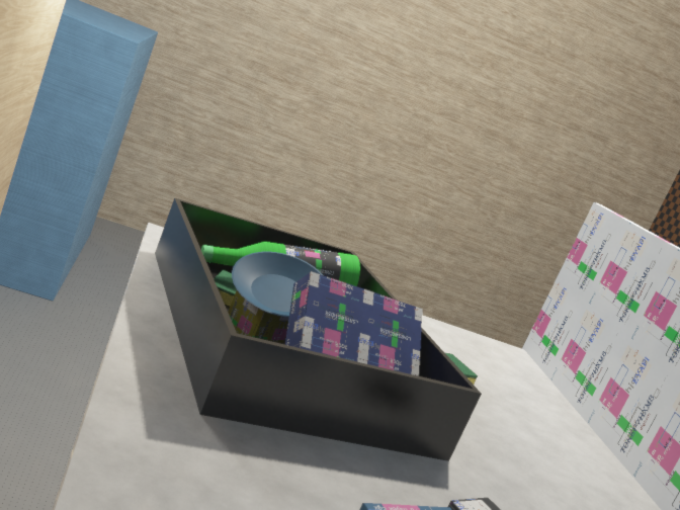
[request] How far is the box seen at 354,324 located from pixel 327,334 in m?
[reply] 0.05
[request] Length of the straight line joining the plate seen at 269,279 and pixel 193,245 in m?
[reply] 0.14
[request] Along the viewing direction, how far away is the box seen at 354,324 in m?
[reply] 1.26
[request] Camera-to-pixel 193,245 range in m?
[reply] 1.32
[request] From where the camera stands, is pixel 620,483 or pixel 283,407 closer?
[reply] pixel 283,407
[request] How far from the camera would you say the plate seen at 269,279 is in m?
[reply] 1.37
